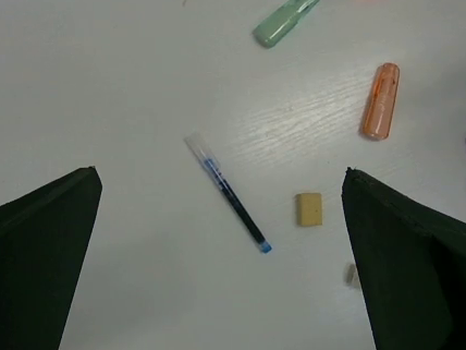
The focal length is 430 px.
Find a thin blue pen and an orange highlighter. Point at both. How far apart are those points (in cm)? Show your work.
Thin blue pen: pixel (194, 141), depth ≈ 43.9 cm
Orange highlighter: pixel (382, 99), depth ≈ 45.6 cm
Difference across the image ≈ 20.5 cm
Depth difference = 45.6 − 43.9 = 1.7 cm
Distance = √(difference across the image² + depth difference²) = √(20.5² + 1.7²) = 20.6 cm
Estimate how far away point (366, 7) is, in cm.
47.9
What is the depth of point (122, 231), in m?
0.420
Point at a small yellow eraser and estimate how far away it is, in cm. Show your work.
Pixel: (310, 216)
Opposite edges: (309, 193), (309, 226)
Size in pixels = 226 − 193 = 33 px
Physical size ≈ 3.3 cm
Distance from the camera = focal length × physical size / size in pixels = 430 × 3.3 / 33 = 43.0 cm
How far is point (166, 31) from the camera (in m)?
0.450
